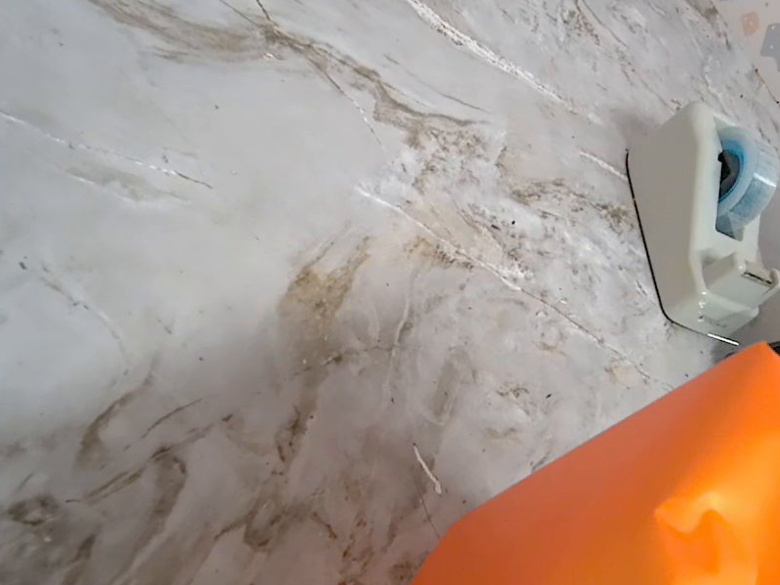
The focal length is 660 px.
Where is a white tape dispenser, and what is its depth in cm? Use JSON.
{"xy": [703, 225], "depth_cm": 34.9}
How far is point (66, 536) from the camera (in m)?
0.177
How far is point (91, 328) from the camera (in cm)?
20.2
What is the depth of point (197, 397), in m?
0.210
